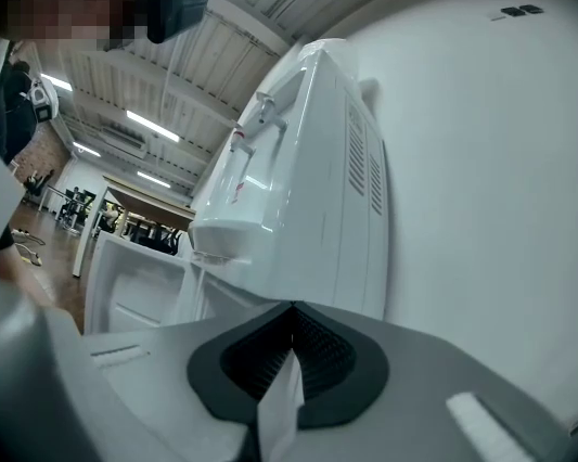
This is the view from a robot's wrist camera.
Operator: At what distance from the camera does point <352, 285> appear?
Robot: 18.1 centimeters
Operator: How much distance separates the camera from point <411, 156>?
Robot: 30.3 centimeters
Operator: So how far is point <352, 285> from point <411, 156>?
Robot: 33.7 centimeters
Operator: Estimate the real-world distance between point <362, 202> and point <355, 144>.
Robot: 9.4 centimeters
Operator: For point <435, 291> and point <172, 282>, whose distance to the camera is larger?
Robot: Point <172, 282>
